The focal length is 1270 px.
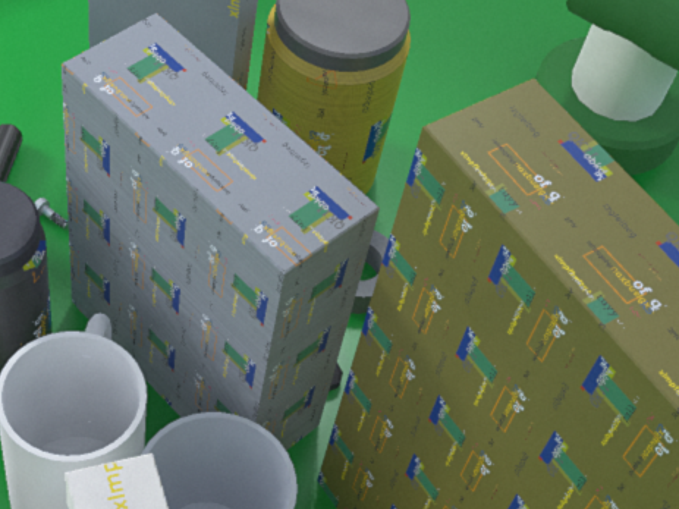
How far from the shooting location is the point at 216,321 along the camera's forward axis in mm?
640

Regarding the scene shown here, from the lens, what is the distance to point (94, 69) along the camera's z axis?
24.34 inches

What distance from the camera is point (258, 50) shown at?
3.081ft

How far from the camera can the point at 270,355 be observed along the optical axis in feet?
2.027

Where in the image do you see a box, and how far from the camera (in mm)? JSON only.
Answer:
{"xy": [207, 232], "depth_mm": 596}

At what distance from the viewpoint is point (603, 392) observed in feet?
1.523

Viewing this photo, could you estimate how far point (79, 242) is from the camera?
721mm

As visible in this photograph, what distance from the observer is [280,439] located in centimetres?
72.0

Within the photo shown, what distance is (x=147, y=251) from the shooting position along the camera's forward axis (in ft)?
2.158
